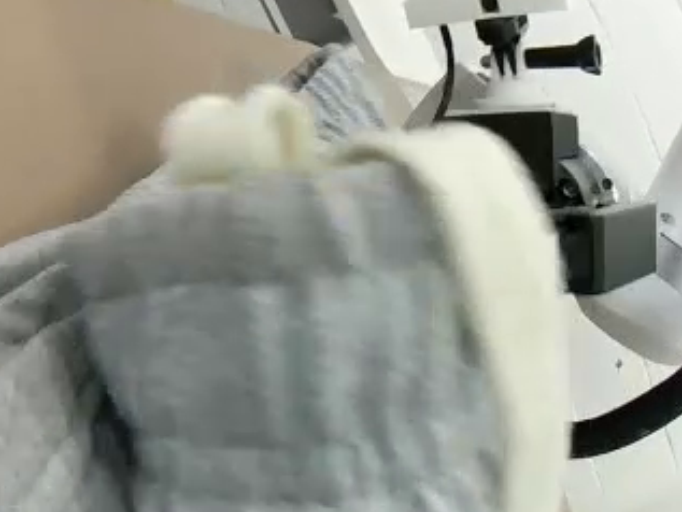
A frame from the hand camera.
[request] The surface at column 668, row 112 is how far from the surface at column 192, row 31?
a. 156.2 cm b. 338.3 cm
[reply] a.
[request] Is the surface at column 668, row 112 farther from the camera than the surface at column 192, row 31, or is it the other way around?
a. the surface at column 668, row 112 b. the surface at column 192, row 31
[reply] a.
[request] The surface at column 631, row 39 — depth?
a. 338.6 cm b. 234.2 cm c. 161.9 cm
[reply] c.
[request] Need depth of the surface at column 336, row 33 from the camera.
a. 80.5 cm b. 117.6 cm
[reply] a.
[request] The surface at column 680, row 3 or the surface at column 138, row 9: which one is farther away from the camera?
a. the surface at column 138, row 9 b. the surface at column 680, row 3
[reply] b.
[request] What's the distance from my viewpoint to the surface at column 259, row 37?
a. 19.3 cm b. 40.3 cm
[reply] b.
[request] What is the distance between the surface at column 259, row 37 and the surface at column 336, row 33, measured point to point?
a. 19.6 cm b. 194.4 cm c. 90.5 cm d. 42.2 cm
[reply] d.
